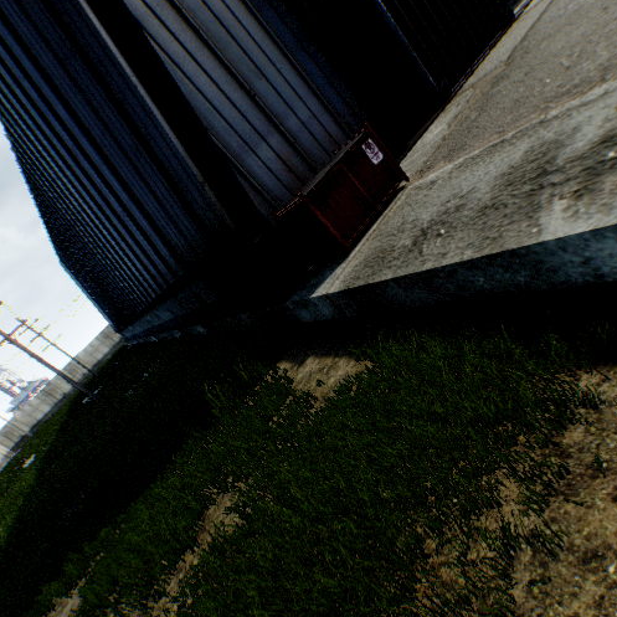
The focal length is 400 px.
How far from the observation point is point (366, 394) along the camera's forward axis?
173 inches

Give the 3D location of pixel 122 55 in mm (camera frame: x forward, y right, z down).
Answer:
(6416, -2811, -3859)

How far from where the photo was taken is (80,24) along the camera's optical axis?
6937 mm

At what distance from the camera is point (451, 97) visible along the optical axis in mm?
9849

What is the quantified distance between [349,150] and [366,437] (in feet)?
15.7

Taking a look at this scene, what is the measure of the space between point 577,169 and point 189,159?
5594 millimetres

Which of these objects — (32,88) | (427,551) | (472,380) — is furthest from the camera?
(32,88)

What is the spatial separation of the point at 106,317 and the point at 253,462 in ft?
157

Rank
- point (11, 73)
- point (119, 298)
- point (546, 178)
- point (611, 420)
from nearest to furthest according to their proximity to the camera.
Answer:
point (611, 420) < point (546, 178) < point (11, 73) < point (119, 298)

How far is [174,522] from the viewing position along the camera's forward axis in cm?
530

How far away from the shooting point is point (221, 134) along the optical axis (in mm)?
7412

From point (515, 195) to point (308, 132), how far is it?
5.49 meters

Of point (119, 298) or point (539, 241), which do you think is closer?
point (539, 241)

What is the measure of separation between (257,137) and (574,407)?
7097 mm

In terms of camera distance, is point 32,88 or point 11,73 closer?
point 32,88

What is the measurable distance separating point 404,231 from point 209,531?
439 cm

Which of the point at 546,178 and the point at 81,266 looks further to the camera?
the point at 81,266

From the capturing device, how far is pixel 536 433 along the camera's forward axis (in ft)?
8.44

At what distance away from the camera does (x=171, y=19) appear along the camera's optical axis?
7.20m

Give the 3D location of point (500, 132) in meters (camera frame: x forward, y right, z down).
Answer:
(5.44, 2.70, -2.46)

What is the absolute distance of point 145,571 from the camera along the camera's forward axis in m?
5.17

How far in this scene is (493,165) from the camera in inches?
187

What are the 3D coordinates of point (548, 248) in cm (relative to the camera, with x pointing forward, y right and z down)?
(296, 186, -46)
